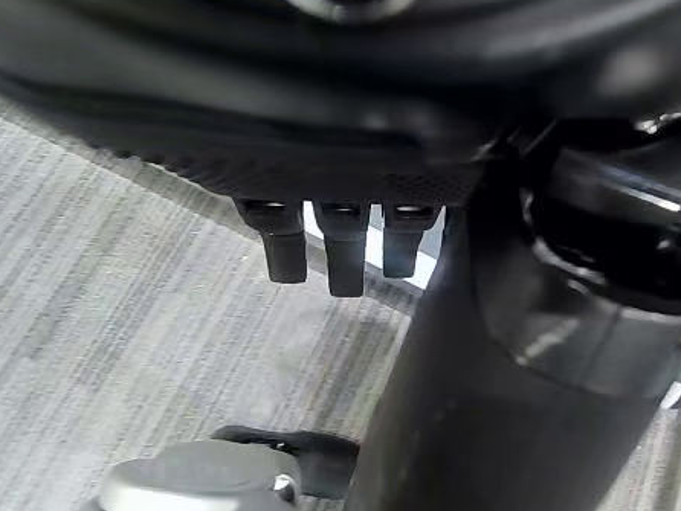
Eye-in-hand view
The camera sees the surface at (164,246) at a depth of 62.2 cm.
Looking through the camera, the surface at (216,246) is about 62.8 cm away.
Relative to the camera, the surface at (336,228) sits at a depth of 14.3 cm.
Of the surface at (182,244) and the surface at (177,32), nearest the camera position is the surface at (177,32).
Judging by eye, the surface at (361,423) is 58.6 cm from the camera.
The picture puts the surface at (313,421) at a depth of 58.3 cm.
